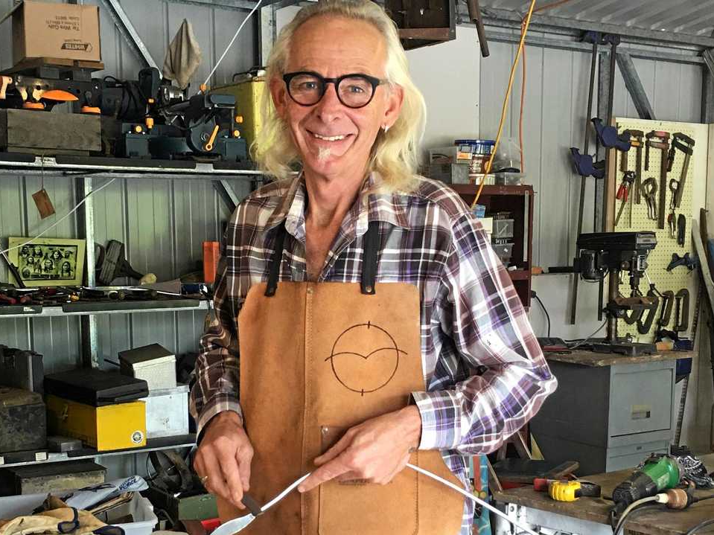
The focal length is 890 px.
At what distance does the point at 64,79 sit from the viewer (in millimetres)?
3525

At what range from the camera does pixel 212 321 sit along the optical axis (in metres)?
1.60

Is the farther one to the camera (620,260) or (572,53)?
(572,53)

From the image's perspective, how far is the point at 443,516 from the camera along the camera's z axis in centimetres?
136

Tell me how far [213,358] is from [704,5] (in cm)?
492

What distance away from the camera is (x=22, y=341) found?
3936mm

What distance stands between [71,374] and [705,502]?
2.61m

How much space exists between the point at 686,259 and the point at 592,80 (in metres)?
1.36

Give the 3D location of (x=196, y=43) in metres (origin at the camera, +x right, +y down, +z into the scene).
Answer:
(-0.71, -0.99, 3.91)

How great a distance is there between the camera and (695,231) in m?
6.18

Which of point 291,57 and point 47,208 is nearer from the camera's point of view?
point 291,57

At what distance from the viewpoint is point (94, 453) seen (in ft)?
11.4

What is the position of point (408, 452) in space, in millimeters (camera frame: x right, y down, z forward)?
(74, 268, 1283)

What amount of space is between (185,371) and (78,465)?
668mm

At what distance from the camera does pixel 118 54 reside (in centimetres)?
411

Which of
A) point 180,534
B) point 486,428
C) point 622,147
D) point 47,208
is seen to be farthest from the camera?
point 622,147

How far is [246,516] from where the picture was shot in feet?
4.43

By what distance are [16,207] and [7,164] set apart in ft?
1.61

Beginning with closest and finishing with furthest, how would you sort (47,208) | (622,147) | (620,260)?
(47,208) → (620,260) → (622,147)

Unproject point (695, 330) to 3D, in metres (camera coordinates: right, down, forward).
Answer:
(2.33, 0.43, 6.15)

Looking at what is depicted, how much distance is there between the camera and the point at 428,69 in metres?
4.82

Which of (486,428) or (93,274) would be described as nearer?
(486,428)

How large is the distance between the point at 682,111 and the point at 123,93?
13.6 ft
